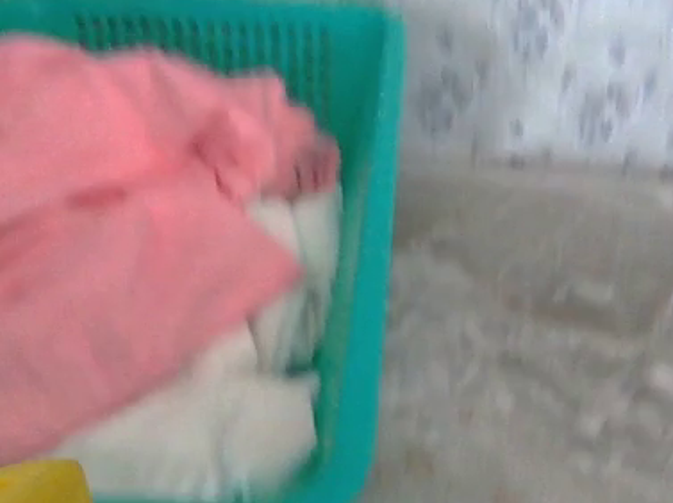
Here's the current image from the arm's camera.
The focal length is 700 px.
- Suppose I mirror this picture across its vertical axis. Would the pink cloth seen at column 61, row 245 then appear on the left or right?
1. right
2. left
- 1
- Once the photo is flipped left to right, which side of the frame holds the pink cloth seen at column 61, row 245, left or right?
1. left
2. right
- 2
